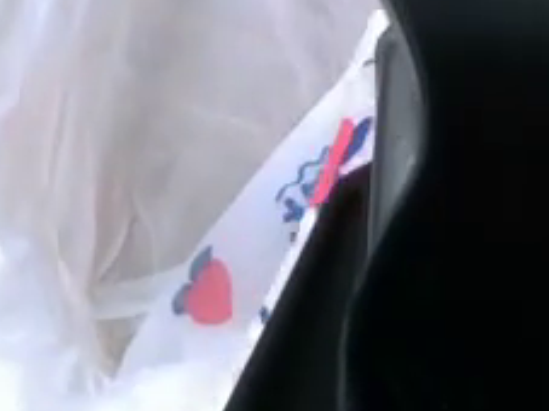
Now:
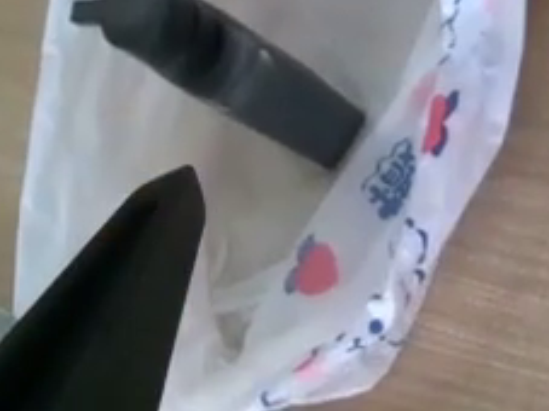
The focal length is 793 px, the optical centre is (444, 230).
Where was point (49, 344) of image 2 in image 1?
on the gripper
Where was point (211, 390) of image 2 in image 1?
out of view
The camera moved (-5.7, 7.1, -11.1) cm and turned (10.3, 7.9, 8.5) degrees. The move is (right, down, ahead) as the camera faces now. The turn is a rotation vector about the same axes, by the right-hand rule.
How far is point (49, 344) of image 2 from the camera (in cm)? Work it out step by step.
Same point in image 1: it moves with the camera, so can't triangulate
Depth by eye ≈ 8.2 cm
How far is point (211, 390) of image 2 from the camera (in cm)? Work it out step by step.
Same point in image 1: out of view, so can't triangulate
Depth by eye ≈ 33.9 cm
